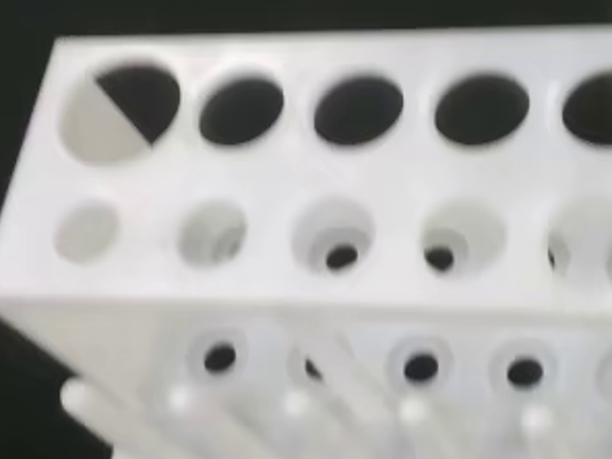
How far into the scene is the rack at 538,317, counting from the camera? Tell me briefly.
The depth is 24.8 cm.
what is distance of the spot at pixel 416,220 to the camera
Tell me briefly.
Looks like 26.5 cm.
Checking: how far is the rack at 538,317 from the spot at pixel 143,404? Tell me briefly.
Approximately 14.4 cm.
Which one's nearer, the spot at pixel 222,104 or the spot at pixel 92,449? Tell me briefly.
The spot at pixel 222,104 is nearer the lens.
What depth does the camera see the spot at pixel 240,131 at? Tell me briefly.
About 32.7 cm from the camera.
What's the depth of the spot at pixel 280,315 in this frame? Tell me briefly.
27.1 cm from the camera.
